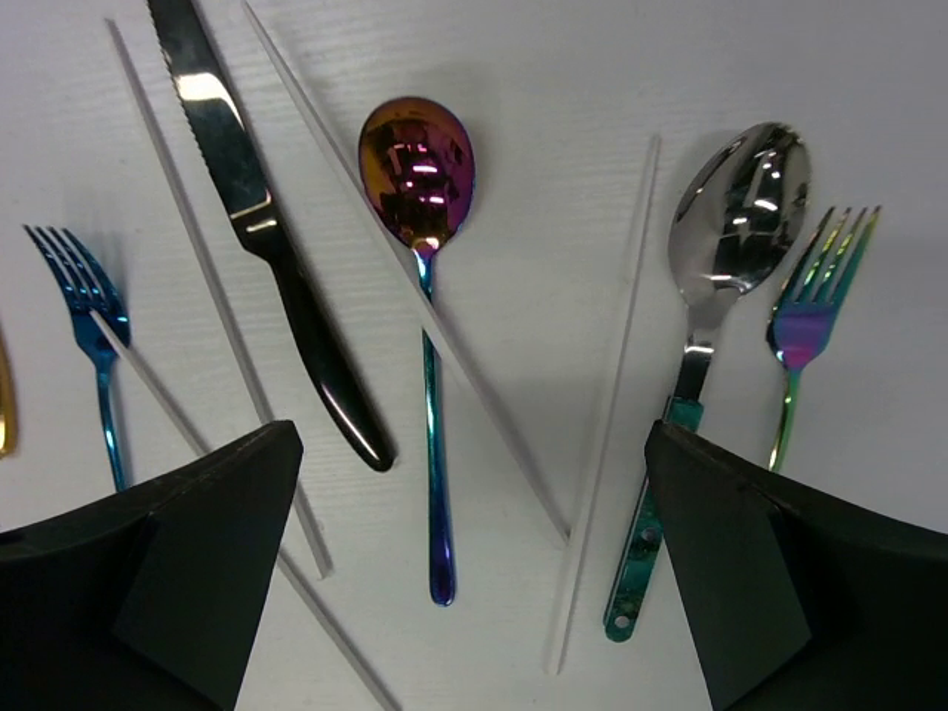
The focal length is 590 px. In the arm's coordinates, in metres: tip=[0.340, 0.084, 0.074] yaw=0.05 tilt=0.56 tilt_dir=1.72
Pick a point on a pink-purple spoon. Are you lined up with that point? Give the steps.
Pink-purple spoon: pixel (416, 169)
Where the gripper would land: (484, 347)
Gap right in the picture ≈ -0.021 m
Gap up in the picture ≈ 0.065 m
Picture right, in the arm's axes = (cos(yaw), sin(yaw)) = (cos(0.05), sin(0.05)) = (0.999, 0.050)
Picture up, in the arm's axes = (-sin(yaw), cos(yaw)) = (-0.050, 0.999)
Move = gap right × picture right + gap up × picture up = -0.021 × (0.999, 0.050) + 0.065 × (-0.050, 0.999) = (-0.024, 0.064) m
Target = tip + move = (0.340, 0.084) + (-0.024, 0.064) = (0.316, 0.148) m
Distance to move = √((-0.024)² + 0.064²) = 0.068 m
Lined up (within 0.02 m)? 0.068 ≥ 0.02, so no
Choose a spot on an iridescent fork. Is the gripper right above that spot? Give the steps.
Iridescent fork: pixel (808, 317)
Where the gripper would land: (484, 347)
Gap right in the picture ≈ 0.117 m
Gap up in the picture ≈ 0.013 m
Picture right, in the arm's axes = (cos(yaw), sin(yaw)) = (cos(0.05), sin(0.05)) = (0.999, 0.050)
Picture up, in the arm's axes = (-sin(yaw), cos(yaw)) = (-0.050, 0.999)
Move = gap right × picture right + gap up × picture up = 0.117 × (0.999, 0.050) + 0.013 × (-0.050, 0.999) = (0.116, 0.019) m
Target = tip + move = (0.340, 0.084) + (0.116, 0.019) = (0.456, 0.103) m
Distance to move = √(0.116² + 0.019²) = 0.118 m
Lined up (within 0.02 m)? 0.118 ≥ 0.02, so no
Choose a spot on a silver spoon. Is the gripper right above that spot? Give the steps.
Silver spoon: pixel (736, 208)
Where the gripper would land: (484, 347)
Gap right in the picture ≈ 0.080 m
Gap up in the picture ≈ 0.053 m
Picture right, in the arm's axes = (cos(yaw), sin(yaw)) = (cos(0.05), sin(0.05)) = (0.999, 0.050)
Picture up, in the arm's axes = (-sin(yaw), cos(yaw)) = (-0.050, 0.999)
Move = gap right × picture right + gap up × picture up = 0.080 × (0.999, 0.050) + 0.053 × (-0.050, 0.999) = (0.077, 0.057) m
Target = tip + move = (0.340, 0.084) + (0.077, 0.057) = (0.417, 0.141) m
Distance to move = √(0.077² + 0.057²) = 0.096 m
Lined up (within 0.02 m)? 0.096 ≥ 0.02, so no
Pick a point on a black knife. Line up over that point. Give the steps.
Black knife: pixel (283, 283)
Where the gripper would land: (484, 347)
Gap right in the picture ≈ -0.075 m
Gap up in the picture ≈ 0.025 m
Picture right, in the arm's axes = (cos(yaw), sin(yaw)) = (cos(0.05), sin(0.05)) = (0.999, 0.050)
Picture up, in the arm's axes = (-sin(yaw), cos(yaw)) = (-0.050, 0.999)
Move = gap right × picture right + gap up × picture up = -0.075 × (0.999, 0.050) + 0.025 × (-0.050, 0.999) = (-0.076, 0.021) m
Target = tip + move = (0.340, 0.084) + (-0.076, 0.021) = (0.264, 0.105) m
Distance to move = √((-0.076)² + 0.021²) = 0.079 m
Lined up already (within 0.02 m)? 0.079 ≥ 0.02, so no
